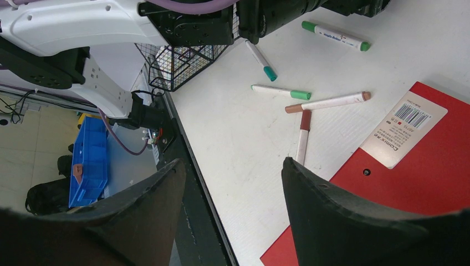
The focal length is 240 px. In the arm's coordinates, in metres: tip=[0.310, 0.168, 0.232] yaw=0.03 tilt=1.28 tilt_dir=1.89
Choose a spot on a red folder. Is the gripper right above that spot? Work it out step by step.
Red folder: at (423, 188)
Where the gripper would land: (354, 184)
Error right in the image ≈ 0.071 m
Error up in the image ≈ -0.009 m
Image right, in the arm's axes = (cos(yaw), sin(yaw)) = (cos(0.03), sin(0.03)) = (1.000, 0.030)
Image up, in the arm's axes = (-sin(yaw), cos(yaw)) = (-0.030, 1.000)
Move = error right * image right + error up * image up = 0.071 * (1.000, 0.030) + (-0.009) * (-0.030, 1.000) = (0.071, -0.007) m
Target = tip + move = (0.310, 0.168) + (0.071, -0.007) = (0.381, 0.161) m
Distance to move = sqrt(0.071^2 + (-0.007)^2) = 0.071 m
Lined up (within 0.02 m)? 0.071 >= 0.02, so no
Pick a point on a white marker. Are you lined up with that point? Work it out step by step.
White marker: at (348, 40)
Where the gripper would land: (354, 184)
Error right in the image ≈ 0.020 m (measured in the arm's xy plane; from this camera angle, the point appears left of the landing spot)
Error up in the image ≈ 0.200 m
Image right, in the arm's axes = (cos(yaw), sin(yaw)) = (cos(0.03), sin(0.03)) = (1.000, 0.030)
Image up, in the arm's axes = (-sin(yaw), cos(yaw)) = (-0.030, 1.000)
Move = error right * image right + error up * image up = 0.020 * (1.000, 0.030) + 0.200 * (-0.030, 1.000) = (0.014, 0.201) m
Target = tip + move = (0.310, 0.168) + (0.014, 0.201) = (0.324, 0.369) m
Distance to move = sqrt(0.014^2 + 0.201^2) = 0.201 m
Lined up (within 0.02 m)? 0.201 >= 0.02, so no
